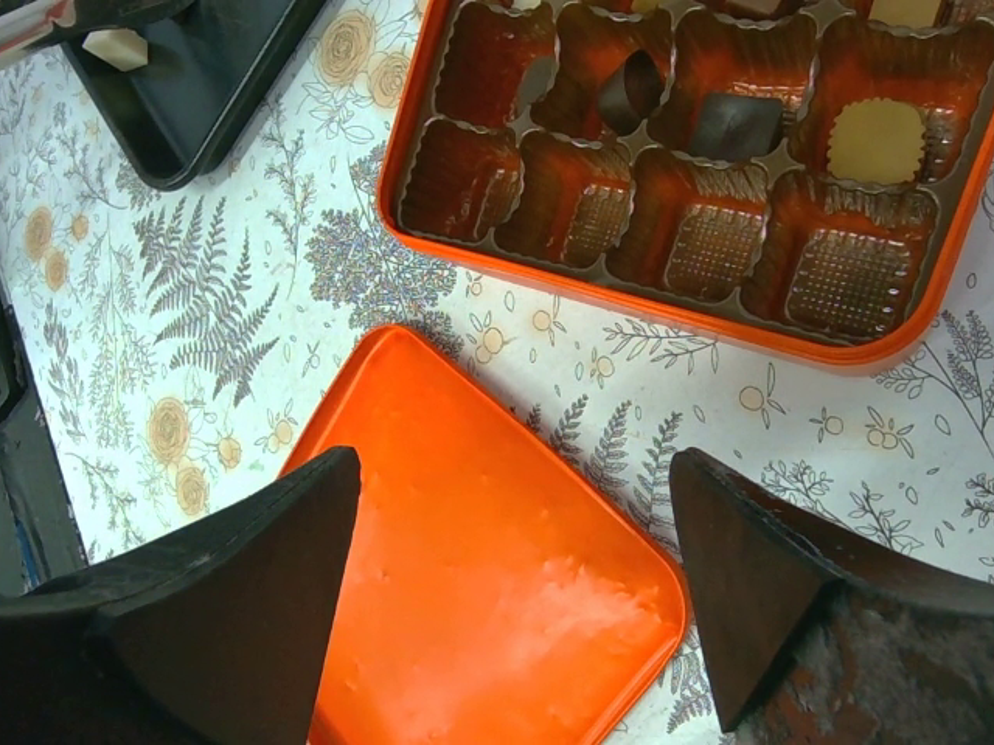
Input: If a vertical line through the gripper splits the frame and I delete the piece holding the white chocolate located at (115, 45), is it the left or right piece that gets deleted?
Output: left
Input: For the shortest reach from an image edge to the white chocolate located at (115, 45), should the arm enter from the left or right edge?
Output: left
